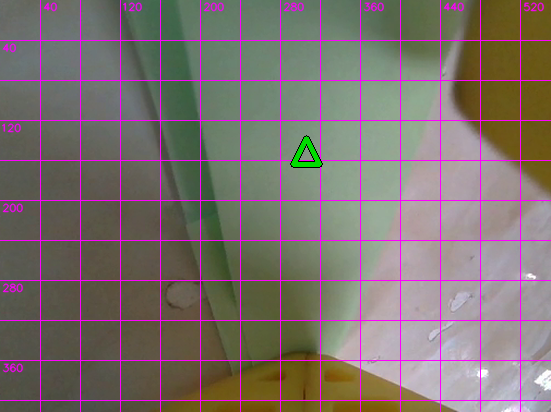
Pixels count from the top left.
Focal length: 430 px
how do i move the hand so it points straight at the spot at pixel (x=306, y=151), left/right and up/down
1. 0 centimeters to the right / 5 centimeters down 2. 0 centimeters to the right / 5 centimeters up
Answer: 2
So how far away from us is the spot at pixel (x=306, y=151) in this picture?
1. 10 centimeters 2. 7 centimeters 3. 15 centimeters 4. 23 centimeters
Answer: 2
